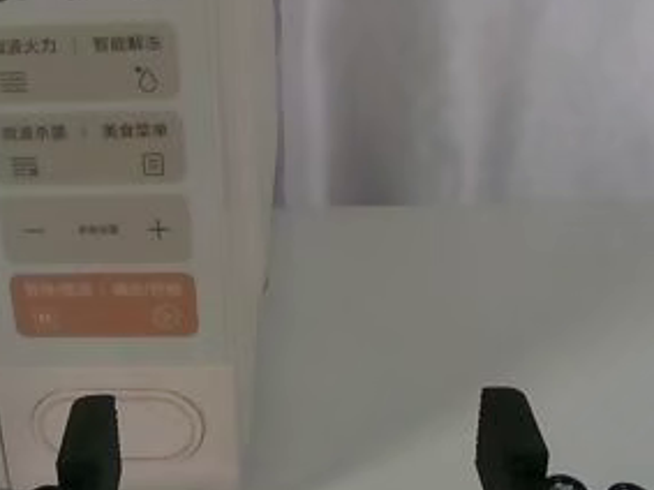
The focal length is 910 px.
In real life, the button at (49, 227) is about 5.7 centimetres long.
